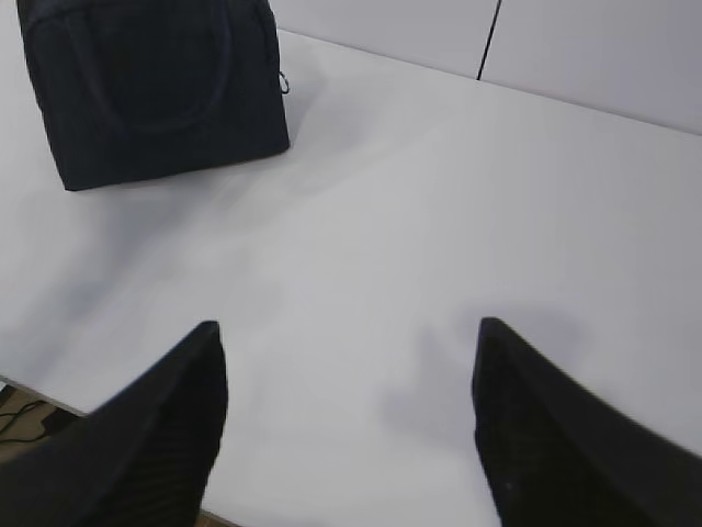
> What's the distance from my viewpoint to pixel (211, 426)?
10.7 centimetres.
> Who's closer to the camera, pixel (613, 428) or pixel (65, 124)?
Pixel (613, 428).
> Estimate the true distance between pixel (211, 426) and pixel (418, 260).
41.8 centimetres.
